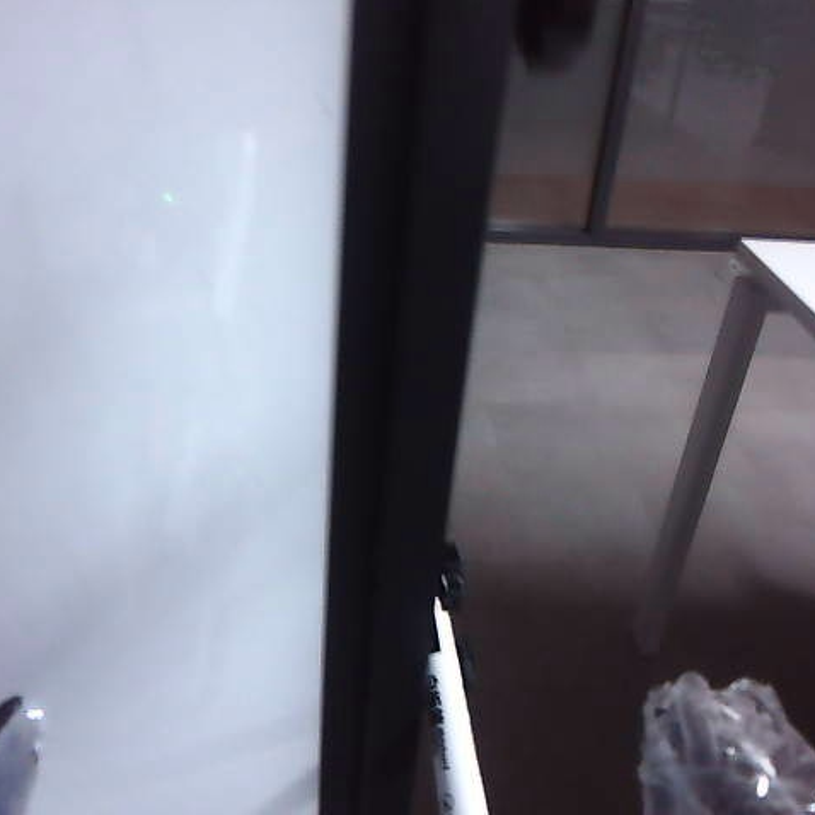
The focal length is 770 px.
Query: Is the gripper going to be short of the marker pen at pixel x=456, y=722 even after moving 73 millimeters in the direction it points?
Result: Yes
Query: How far do I need to slide sideways to line up with the marker pen at pixel x=456, y=722 (mm)? Reply in plain English.
Result: Just about 23 millimeters to the right.
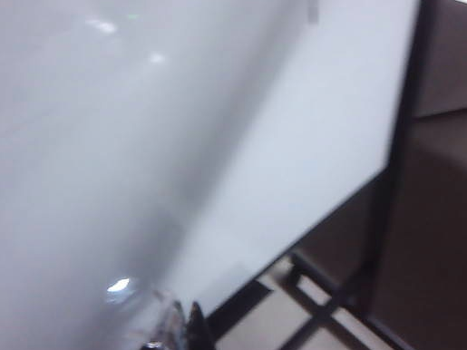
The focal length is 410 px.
Query: Is the gripper going to be short of the whiteboard at pixel x=107, y=116 even after moving 550 millimeters in the direction it points?
Result: No
Query: How far do I need to slide sideways to line up with the whiteboard at pixel x=107, y=116 (mm)? Reply in plain English.
Result: Just about 82 millimeters to the left.
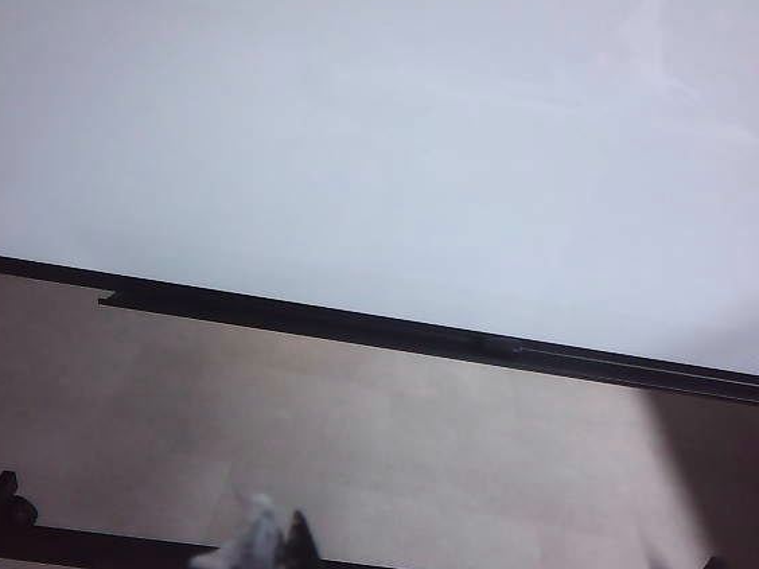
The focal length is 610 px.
Query: Is the gripper going to be short of the whiteboard at pixel x=369, y=128 even after moving 600 millimeters in the direction it points?
Result: No
Query: How far do I need to slide sideways to line up with the whiteboard at pixel x=369, y=128 (mm)? Reply in plain English.
Result: Just about 27 millimeters to the right.
